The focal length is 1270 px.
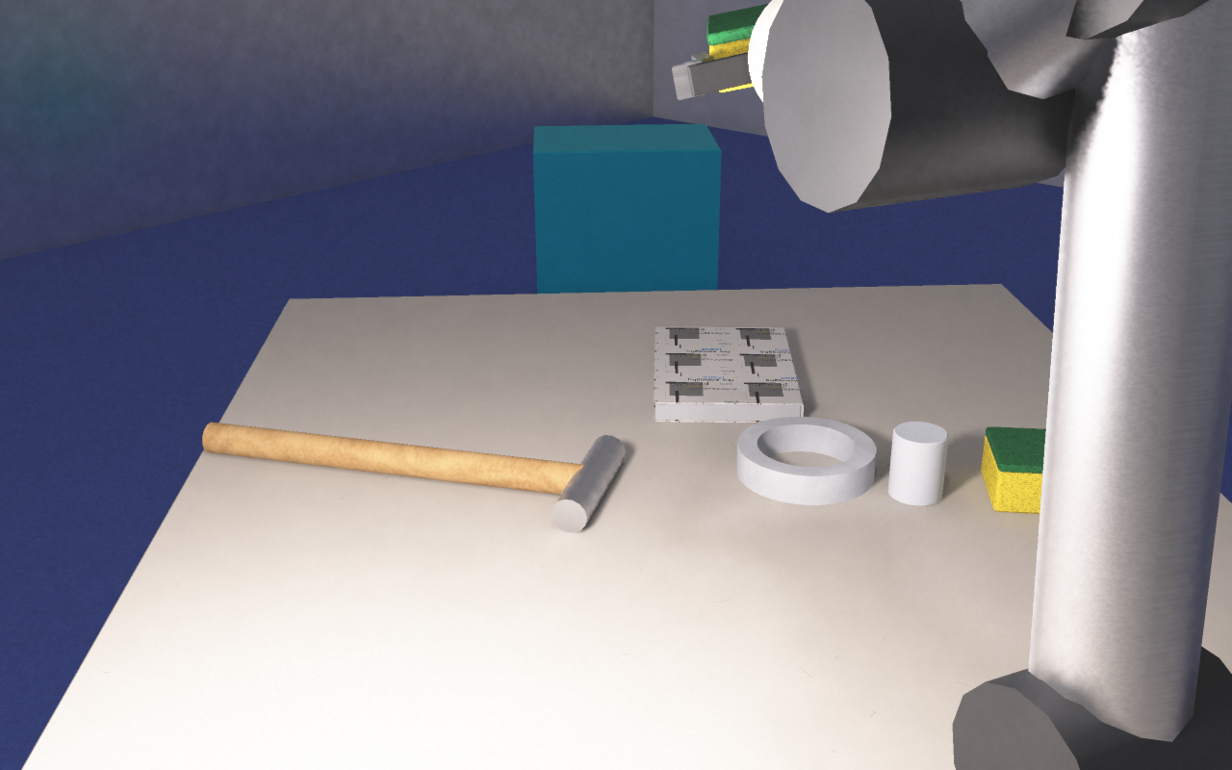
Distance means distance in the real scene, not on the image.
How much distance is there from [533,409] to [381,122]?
11.409ft

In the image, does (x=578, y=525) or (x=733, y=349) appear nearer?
(x=578, y=525)

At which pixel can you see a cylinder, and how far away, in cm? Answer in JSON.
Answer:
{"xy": [917, 463], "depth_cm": 92.3}

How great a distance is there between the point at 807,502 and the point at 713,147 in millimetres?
2070

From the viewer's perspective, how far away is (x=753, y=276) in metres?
3.373

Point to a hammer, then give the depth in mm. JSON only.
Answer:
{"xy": [436, 464], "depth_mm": 963}

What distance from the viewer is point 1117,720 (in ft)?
1.626

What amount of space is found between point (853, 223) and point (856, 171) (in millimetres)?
3481

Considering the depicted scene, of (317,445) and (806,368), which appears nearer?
(317,445)

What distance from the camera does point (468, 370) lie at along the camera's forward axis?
118.7 centimetres

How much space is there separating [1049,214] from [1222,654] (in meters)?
3.389

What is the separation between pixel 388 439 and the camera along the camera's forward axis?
1048 mm

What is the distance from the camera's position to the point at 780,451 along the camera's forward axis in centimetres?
102.0

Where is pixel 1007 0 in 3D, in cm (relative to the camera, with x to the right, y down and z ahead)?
(13.2, -13.0, 42.9)

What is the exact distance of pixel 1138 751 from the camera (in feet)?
1.620

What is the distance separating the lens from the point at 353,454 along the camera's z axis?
3.214 ft

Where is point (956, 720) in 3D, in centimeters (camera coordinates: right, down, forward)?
(14.8, 14.6, 55.2)

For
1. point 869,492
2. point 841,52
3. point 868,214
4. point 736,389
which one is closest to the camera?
point 841,52

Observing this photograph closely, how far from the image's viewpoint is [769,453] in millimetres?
1014
